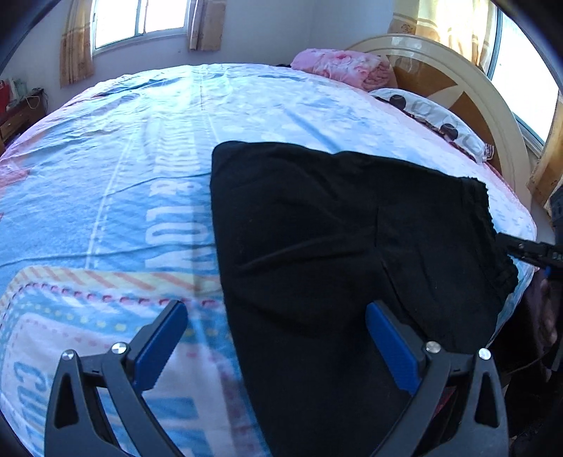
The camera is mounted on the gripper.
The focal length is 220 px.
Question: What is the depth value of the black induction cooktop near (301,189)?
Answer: I don't see any black induction cooktop in this image.

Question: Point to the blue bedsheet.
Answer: (105,211)

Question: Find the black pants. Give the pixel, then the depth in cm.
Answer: (334,246), 12.9 cm

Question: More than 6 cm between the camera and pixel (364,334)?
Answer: yes

